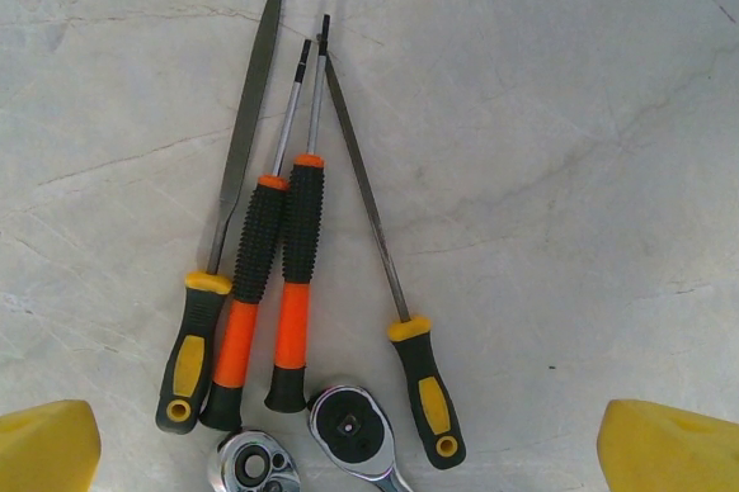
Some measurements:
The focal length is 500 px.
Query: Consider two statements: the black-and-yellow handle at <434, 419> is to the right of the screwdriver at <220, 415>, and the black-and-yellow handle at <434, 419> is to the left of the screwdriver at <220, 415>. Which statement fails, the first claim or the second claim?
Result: the second claim
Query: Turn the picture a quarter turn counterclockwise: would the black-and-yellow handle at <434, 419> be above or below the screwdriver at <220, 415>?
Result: above
